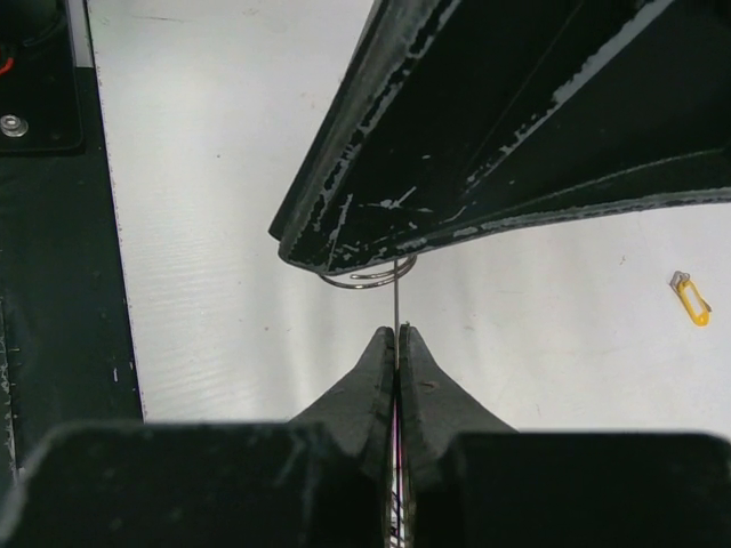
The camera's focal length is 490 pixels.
| greater camera distance (the spot at pixel column 26, row 24, the spot at pixel column 641, row 131) | the spot at pixel column 26, row 24 |
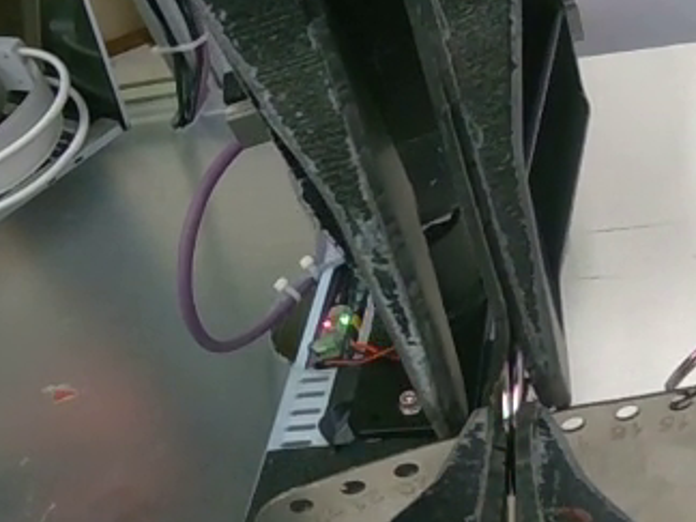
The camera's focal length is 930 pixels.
| greater camera distance (the spot at pixel column 523, row 295, the spot at pixel column 634, row 162) | the spot at pixel column 634, row 162 |
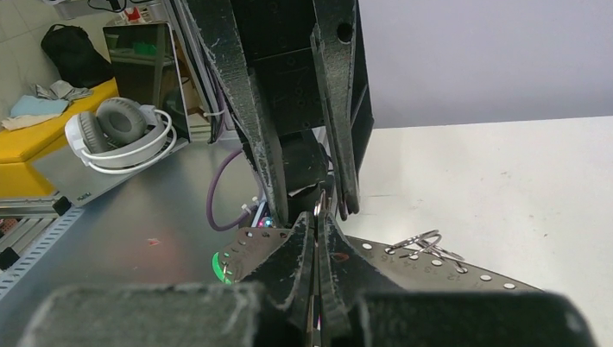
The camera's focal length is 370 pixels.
| greater camera distance (the spot at pixel column 144, row 226, the spot at pixel column 466, row 207) | the spot at pixel column 144, row 226 |
